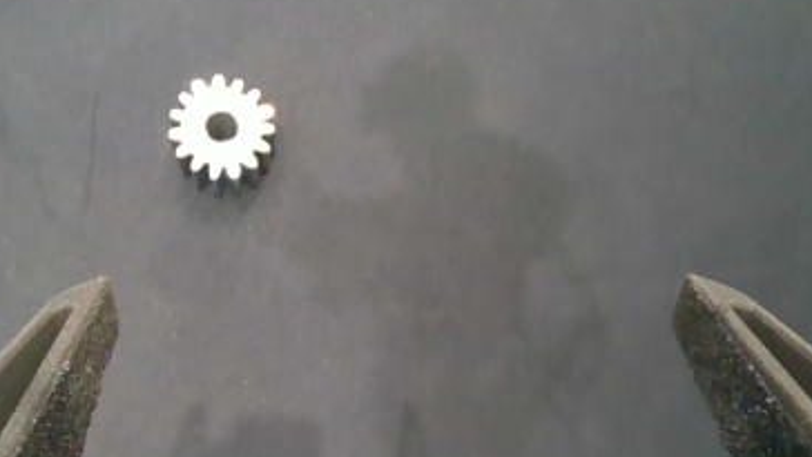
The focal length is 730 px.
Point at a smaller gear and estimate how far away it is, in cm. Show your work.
Location: (221, 132)
Endpoints: (170, 133), (273, 133)
Apparent span = 273 - 170 = 103 px
Real span ≈ 4.8 cm
Distance = focal length · real span / apparent span = 730 · 4.8 / 103 = 34.0 cm
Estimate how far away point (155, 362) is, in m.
0.36
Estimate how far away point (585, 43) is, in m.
0.39
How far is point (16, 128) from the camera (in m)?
0.36
